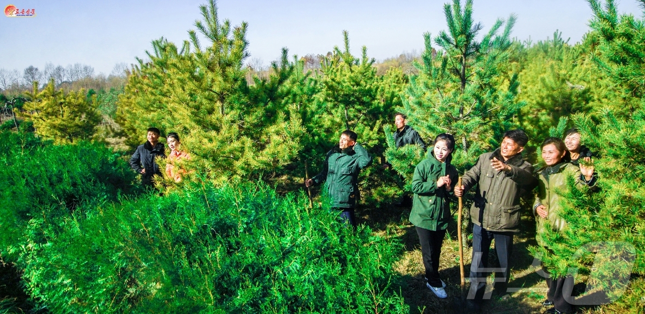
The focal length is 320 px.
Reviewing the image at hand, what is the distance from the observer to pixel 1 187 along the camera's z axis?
3.38 meters

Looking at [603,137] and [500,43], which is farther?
[500,43]

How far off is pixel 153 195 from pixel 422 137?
3.68m

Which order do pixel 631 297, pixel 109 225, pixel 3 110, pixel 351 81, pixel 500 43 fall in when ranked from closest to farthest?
pixel 631 297
pixel 109 225
pixel 500 43
pixel 351 81
pixel 3 110

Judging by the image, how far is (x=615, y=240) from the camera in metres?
1.90

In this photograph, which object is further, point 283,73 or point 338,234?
point 283,73

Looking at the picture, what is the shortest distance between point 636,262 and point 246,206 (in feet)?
7.77

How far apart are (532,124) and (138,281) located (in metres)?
5.98

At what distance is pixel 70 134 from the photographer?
9.91 m

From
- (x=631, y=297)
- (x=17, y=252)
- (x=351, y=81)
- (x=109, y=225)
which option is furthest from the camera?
(x=351, y=81)

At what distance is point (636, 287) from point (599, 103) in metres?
5.24

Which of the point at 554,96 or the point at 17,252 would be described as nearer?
the point at 17,252

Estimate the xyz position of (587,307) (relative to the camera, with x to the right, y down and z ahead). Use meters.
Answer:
(2.14, 1.22, 2.62)

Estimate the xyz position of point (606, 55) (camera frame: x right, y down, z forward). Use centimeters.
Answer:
(181, -65, 206)

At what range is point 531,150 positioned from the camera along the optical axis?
5.24 m

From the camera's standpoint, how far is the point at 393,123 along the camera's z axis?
23.0ft

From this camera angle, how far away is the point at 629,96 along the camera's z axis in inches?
138

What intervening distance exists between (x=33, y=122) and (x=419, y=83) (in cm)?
1199

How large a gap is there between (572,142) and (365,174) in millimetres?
2652

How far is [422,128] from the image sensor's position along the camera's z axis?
13.6 feet

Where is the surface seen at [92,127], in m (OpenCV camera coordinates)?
(-7.51, -0.96, 10.61)

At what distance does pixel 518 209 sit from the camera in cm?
295

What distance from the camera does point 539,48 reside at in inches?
690
